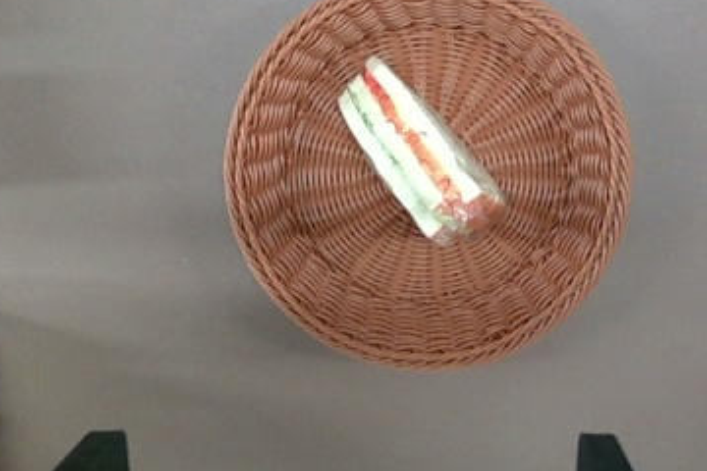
- camera proximity the basket seen at (295, 252) vs the sandwich seen at (415, 154): The sandwich.
- the sandwich seen at (415, 154) est. width: 5 cm.
